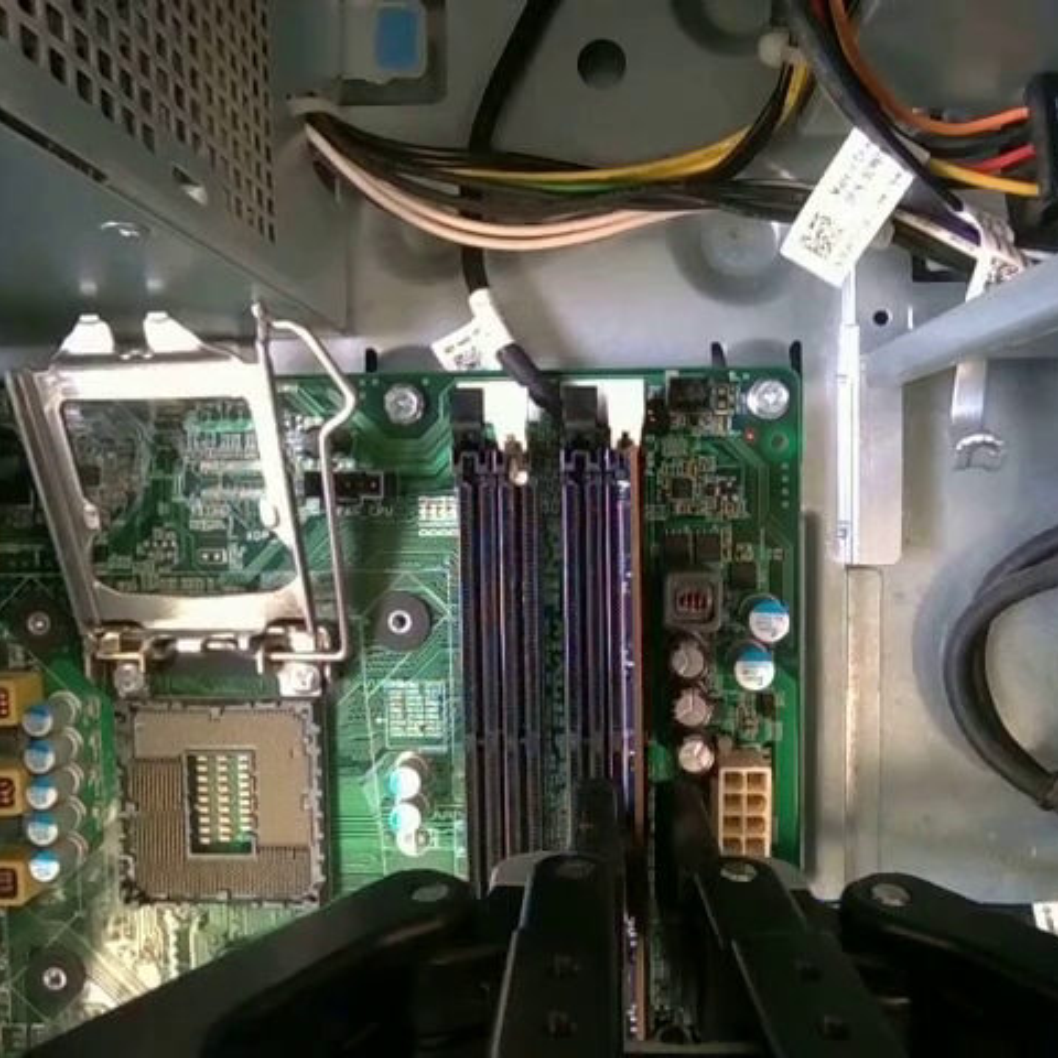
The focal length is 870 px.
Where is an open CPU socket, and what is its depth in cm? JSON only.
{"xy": [214, 794], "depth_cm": 17.9}
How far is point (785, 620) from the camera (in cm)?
16.6
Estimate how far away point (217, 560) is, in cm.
17.7
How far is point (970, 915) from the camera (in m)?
0.10
